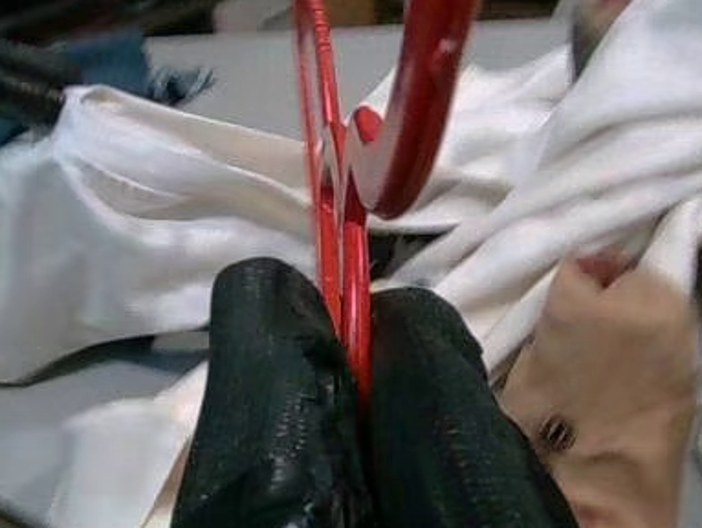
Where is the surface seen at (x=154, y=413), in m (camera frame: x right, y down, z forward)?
(-0.071, 0.054, 0.262)

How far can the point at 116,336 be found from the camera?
12.76 inches

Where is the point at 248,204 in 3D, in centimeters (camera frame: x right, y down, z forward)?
(-3.9, -2.3, 28.0)

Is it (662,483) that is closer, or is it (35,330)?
(662,483)

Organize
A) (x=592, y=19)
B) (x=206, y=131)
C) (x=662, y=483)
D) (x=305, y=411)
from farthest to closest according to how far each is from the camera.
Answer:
(x=592, y=19)
(x=206, y=131)
(x=662, y=483)
(x=305, y=411)

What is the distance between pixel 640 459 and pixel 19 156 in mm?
245

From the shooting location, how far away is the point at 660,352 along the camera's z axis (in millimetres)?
227

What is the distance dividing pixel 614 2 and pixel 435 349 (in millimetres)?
303

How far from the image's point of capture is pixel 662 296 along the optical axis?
0.236 meters

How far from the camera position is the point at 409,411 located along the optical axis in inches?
2.71

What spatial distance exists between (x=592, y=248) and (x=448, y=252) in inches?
2.28

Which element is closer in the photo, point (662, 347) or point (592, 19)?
point (662, 347)

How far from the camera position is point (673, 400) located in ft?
0.740

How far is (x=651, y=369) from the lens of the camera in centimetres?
22.6

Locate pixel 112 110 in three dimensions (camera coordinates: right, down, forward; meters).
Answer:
(-0.093, -0.060, 0.280)

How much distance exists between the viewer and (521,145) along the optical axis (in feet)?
1.265

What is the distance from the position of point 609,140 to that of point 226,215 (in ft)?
0.494

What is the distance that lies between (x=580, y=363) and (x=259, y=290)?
0.167m

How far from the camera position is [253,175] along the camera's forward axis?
0.273m

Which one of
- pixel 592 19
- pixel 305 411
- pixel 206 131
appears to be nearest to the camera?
pixel 305 411

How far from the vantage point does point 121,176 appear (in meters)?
0.278

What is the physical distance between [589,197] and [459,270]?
0.177ft

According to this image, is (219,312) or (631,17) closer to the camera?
(219,312)
